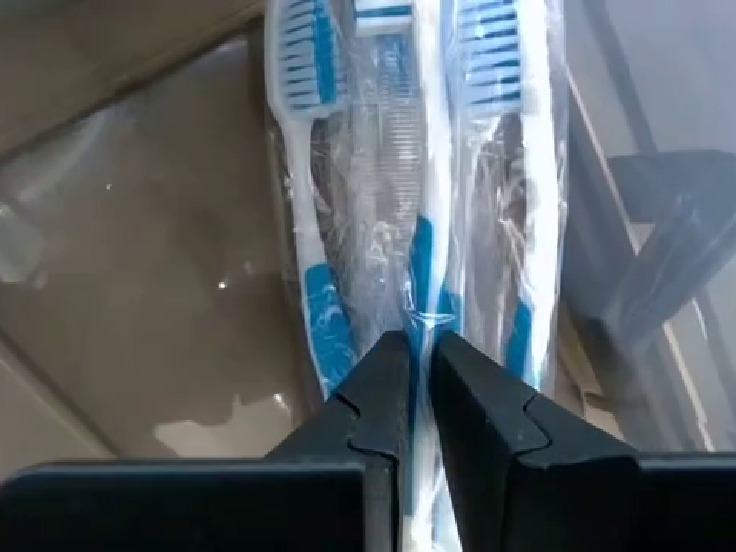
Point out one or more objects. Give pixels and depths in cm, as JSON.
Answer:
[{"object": "blue-and-white toothbrush", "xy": [419, 230], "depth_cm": 9.4}]

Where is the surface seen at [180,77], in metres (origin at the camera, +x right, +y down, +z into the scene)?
(-0.045, -0.047, 0.119)

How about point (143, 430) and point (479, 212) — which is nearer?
point (479, 212)

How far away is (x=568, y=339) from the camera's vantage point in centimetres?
16.8

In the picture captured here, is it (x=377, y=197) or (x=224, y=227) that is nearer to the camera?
(x=377, y=197)

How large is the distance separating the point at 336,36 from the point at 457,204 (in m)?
0.04

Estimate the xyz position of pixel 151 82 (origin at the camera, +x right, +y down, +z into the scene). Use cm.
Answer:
(-5.0, -4.5, 11.7)

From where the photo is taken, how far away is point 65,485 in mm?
35

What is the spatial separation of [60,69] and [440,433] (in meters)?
0.11

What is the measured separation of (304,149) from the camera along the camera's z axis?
0.363 ft

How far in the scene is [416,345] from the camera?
95mm

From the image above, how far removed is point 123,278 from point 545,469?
0.10 m

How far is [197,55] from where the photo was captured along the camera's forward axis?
120 mm

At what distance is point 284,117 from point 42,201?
0.06m

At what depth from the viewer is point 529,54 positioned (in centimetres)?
9.4

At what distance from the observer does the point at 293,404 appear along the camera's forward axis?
137 mm

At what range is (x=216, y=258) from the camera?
0.13m
